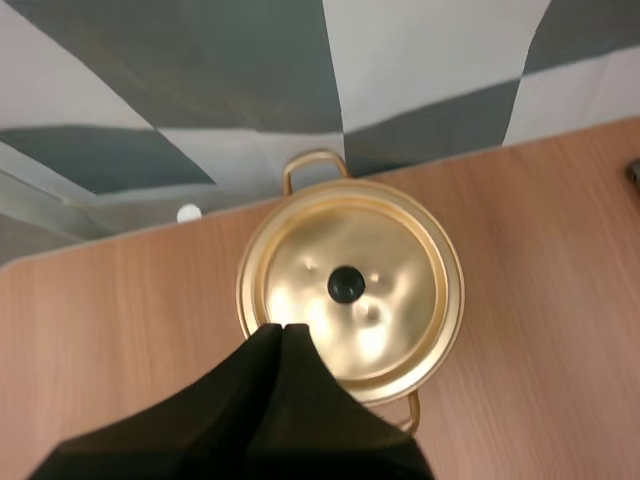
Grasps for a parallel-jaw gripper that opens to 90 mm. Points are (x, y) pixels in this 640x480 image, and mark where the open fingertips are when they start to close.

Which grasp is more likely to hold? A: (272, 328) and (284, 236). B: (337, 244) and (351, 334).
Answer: B

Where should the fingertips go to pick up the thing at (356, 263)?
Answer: [[342, 336], [351, 241]]

